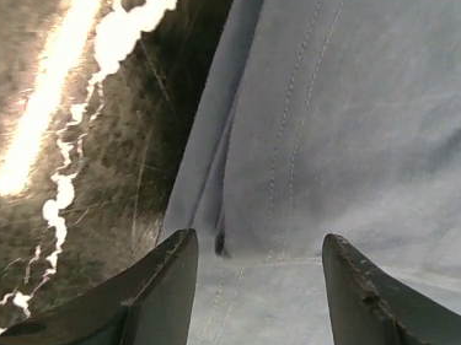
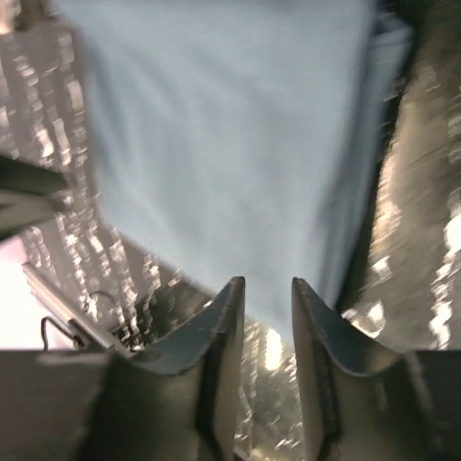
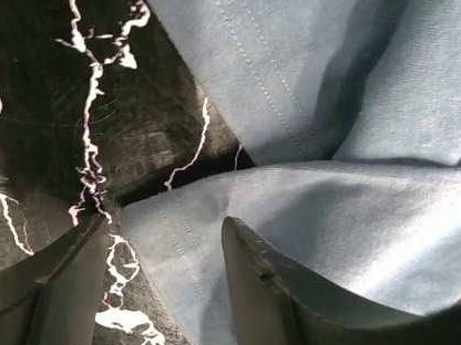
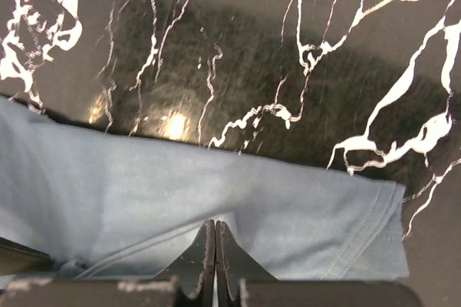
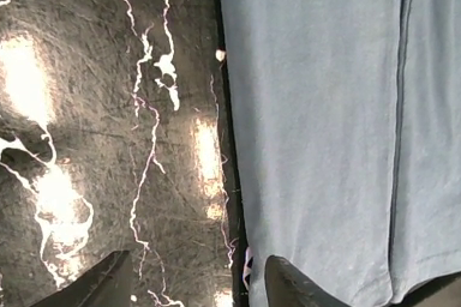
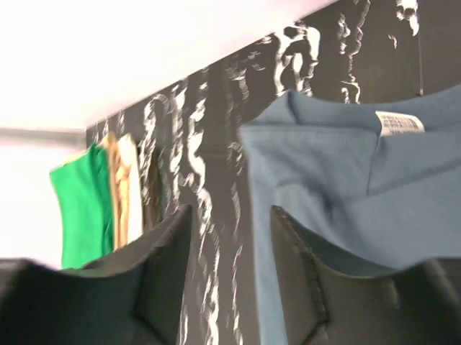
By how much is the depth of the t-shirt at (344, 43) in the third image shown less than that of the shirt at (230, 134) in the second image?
9.0 centimetres.
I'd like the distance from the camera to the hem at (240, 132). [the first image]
Around 14.8 centimetres.
